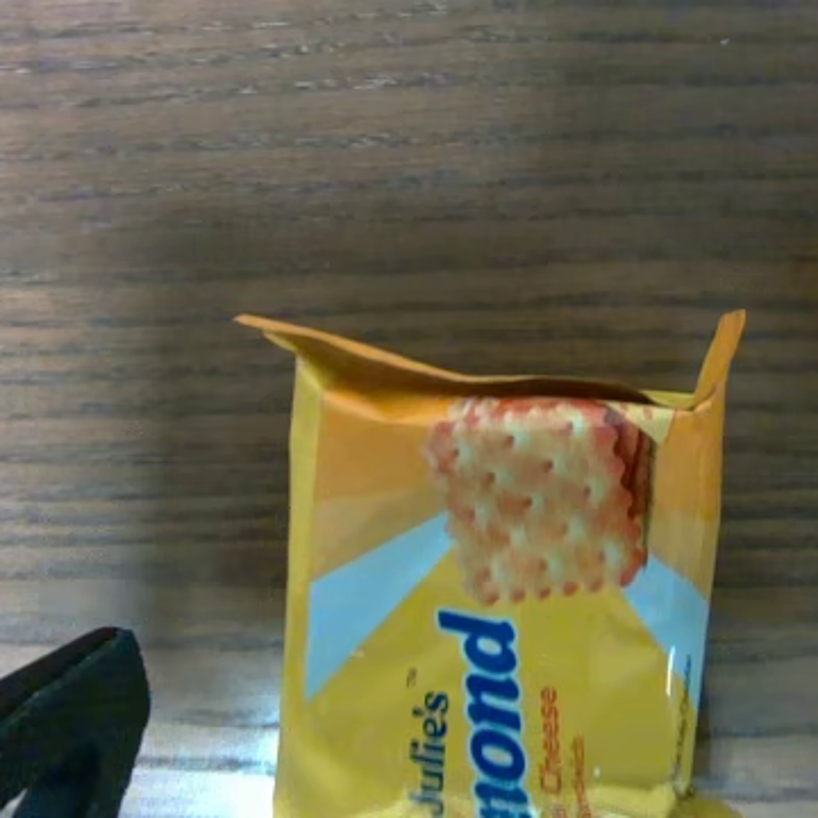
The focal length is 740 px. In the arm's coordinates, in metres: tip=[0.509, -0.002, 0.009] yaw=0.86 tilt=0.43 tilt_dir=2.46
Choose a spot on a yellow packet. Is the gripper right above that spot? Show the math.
Yellow packet: pixel (503, 507)
Spot straight below the gripper: (473, 670)
Gap right in the image: about 0.004 m
Gap up in the image: about 0.023 m
Image right, in the arm's axes = (cos(yaw), sin(yaw)) = (cos(0.86), sin(0.86)) = (0.652, 0.758)
Image up, in the arm's axes = (-sin(yaw), cos(yaw)) = (-0.758, 0.652)
Move = gap right * image right + gap up * image up = 0.004 * (0.652, 0.758) + 0.023 * (-0.758, 0.652) = (-0.015, 0.018) m
Target = tip + move = (0.509, -0.002) + (-0.015, 0.018) = (0.494, 0.016) m
Length of the move = sqrt((-0.015)^2 + 0.018^2) = 0.023 m
Lined up (within 0.02 m)? 0.023 >= 0.02, so no
